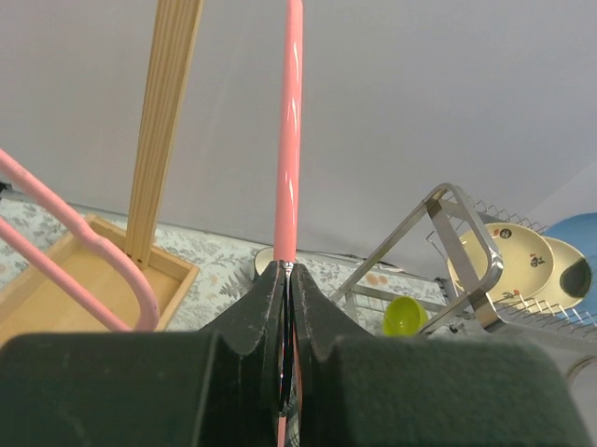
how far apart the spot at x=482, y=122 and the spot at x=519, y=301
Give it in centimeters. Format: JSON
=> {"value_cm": 39.3}
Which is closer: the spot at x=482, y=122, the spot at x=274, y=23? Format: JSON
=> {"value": "spot at x=274, y=23"}
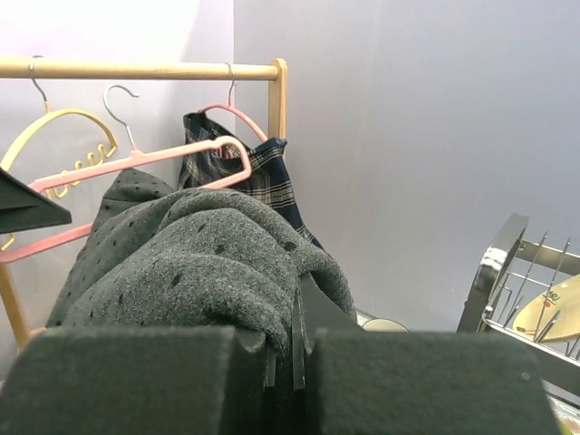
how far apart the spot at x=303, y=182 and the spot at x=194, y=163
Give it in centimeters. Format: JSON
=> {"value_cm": 29.3}
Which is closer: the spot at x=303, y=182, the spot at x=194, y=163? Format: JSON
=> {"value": "spot at x=194, y=163"}
